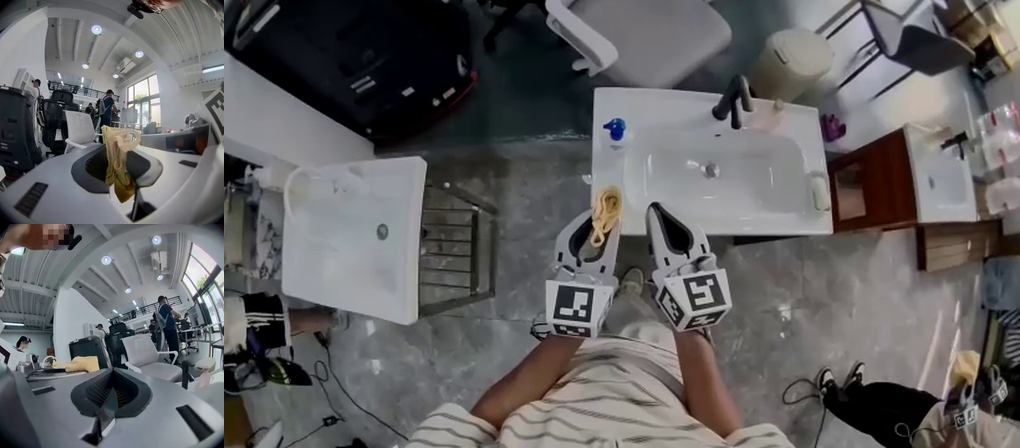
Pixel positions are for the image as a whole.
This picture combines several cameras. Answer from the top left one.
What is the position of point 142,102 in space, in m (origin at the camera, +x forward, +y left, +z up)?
(4.905, -2.437, 0.746)

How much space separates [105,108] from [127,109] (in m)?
0.743

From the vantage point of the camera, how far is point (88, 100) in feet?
18.733

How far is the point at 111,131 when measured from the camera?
0.095 metres

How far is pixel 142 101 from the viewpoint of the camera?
4945mm

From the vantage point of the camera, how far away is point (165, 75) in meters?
3.001

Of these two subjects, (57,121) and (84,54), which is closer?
(57,121)

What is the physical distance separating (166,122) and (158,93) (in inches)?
78.82

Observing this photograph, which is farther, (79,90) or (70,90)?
(79,90)

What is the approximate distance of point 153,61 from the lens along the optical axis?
1.240 metres

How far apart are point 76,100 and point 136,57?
19.571 feet

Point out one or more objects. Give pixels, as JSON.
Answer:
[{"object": "cloth", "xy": [118, 163]}]

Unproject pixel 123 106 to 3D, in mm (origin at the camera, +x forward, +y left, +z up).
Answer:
(6337, -1125, 490)

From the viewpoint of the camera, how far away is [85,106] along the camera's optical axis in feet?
19.185

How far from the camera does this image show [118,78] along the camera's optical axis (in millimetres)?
6833

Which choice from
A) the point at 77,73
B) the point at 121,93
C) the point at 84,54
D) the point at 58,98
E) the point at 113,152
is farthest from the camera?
the point at 121,93

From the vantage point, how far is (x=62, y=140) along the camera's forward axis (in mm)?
725

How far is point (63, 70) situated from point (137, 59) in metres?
6.095
